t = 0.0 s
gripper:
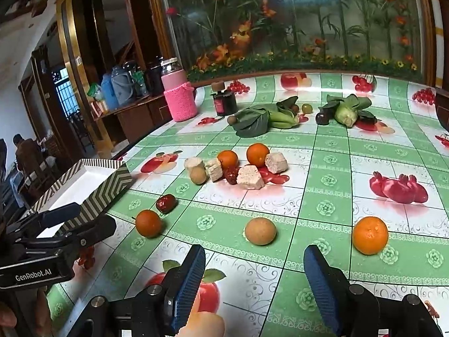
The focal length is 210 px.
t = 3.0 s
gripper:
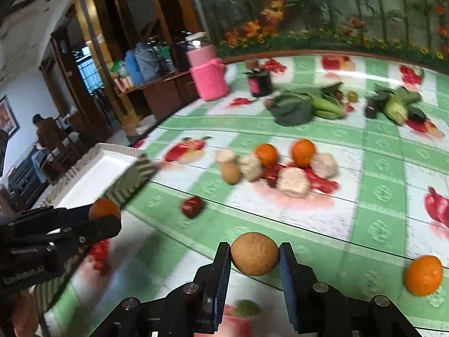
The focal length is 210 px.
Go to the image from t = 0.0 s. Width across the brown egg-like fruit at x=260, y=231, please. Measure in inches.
1.1 inches wide.

